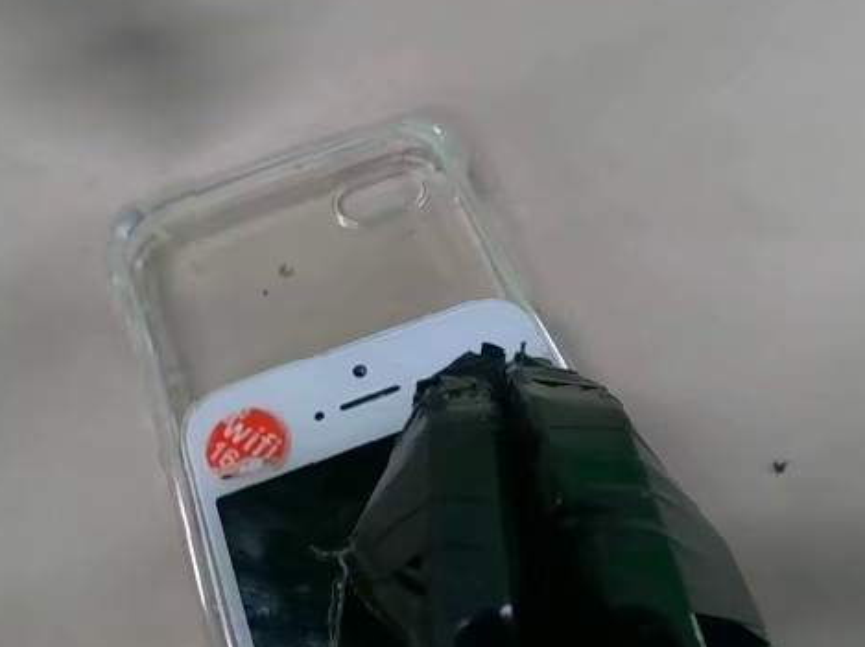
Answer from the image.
gripper aperture needed for the red sticker in millimetres? Roughly is fine.
Answer:
12 millimeters
